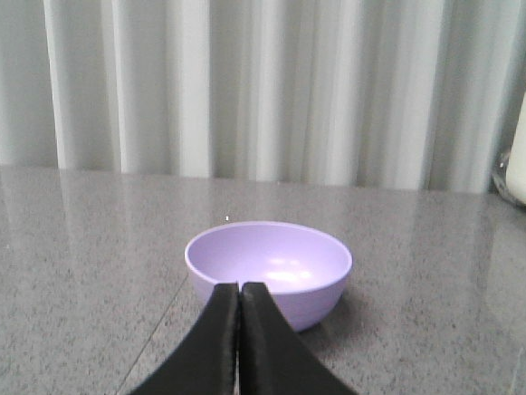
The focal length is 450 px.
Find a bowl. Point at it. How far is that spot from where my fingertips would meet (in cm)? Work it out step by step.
Where the fingertips would meet: at (241, 315), depth ≈ 12.0 cm
Bowl: at (302, 264), depth ≈ 40.5 cm
Forward = object depth - fingertip depth = 40.5 - 12.0 = 28.5 cm
Right of the fingertips ≈ 5.6 cm
Down from the fingertips ≈ 2.6 cm
Total distance = √(forward² + right² + down²) = √(28.5² + 5.6² + 2.6²) = 29.2 cm
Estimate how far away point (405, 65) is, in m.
0.72
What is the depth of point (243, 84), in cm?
77.8
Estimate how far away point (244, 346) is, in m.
0.10
